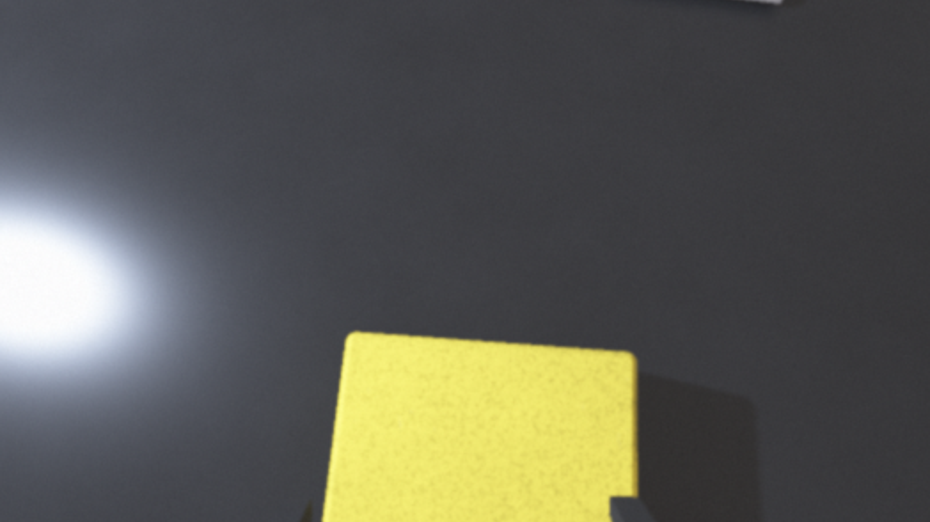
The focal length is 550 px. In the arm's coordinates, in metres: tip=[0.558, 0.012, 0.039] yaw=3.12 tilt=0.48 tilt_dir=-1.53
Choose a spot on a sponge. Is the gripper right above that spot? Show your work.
Sponge: at (483, 444)
Spot straight below the gripper: (463, 493)
Gap right in the image ≈ 0.007 m
Gap up in the image ≈ 0.015 m
Image right, in the arm's axes = (cos(yaw), sin(yaw)) = (cos(3.12), sin(3.12)) = (-1.000, 0.022)
Image up, in the arm's axes = (-sin(yaw), cos(yaw)) = (-0.022, -1.000)
Move = gap right × image right + gap up × image up = 0.007 × (-1.000, 0.022) + 0.015 × (-0.022, -1.000) = (-0.007, -0.015) m
New position = tip + move = (0.558, 0.012) + (-0.007, -0.015) = (0.551, -0.003) m
Distance to move = √((-0.007)² + (-0.015)²) = 0.017 m
Lined up (within 0.02 m)? 0.017 < 0.02, so yes
